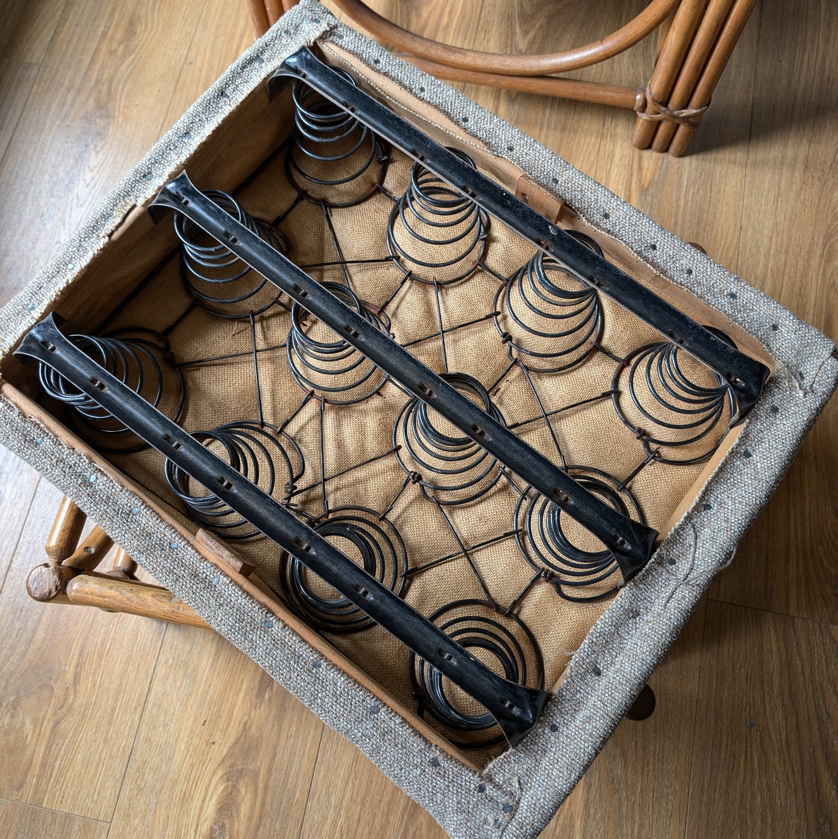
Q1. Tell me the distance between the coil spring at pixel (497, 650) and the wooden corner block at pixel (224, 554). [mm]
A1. I get 227mm.

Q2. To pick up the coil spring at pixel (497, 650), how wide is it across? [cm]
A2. 10.7cm, roughly.

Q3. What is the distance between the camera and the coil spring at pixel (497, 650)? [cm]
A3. It's roughly 93.7cm from the lens.

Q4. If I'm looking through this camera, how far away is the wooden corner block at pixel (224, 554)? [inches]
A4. Its depth is about 36.2in.

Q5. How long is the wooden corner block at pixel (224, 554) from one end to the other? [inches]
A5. 2.0in end to end.

